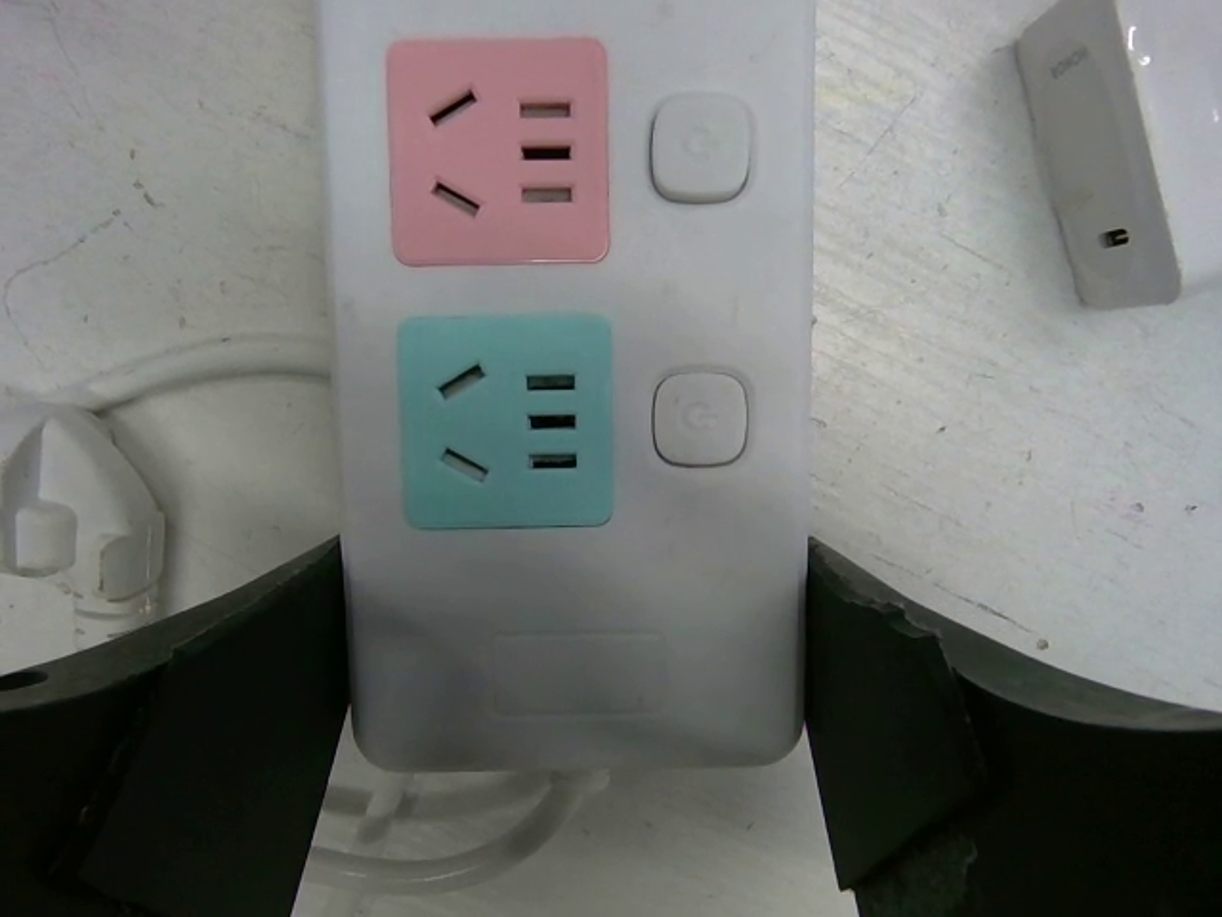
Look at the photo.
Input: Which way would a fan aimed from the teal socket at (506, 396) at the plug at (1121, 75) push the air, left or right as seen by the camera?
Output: right
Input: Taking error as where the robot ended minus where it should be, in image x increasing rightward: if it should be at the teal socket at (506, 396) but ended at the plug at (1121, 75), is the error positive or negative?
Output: positive
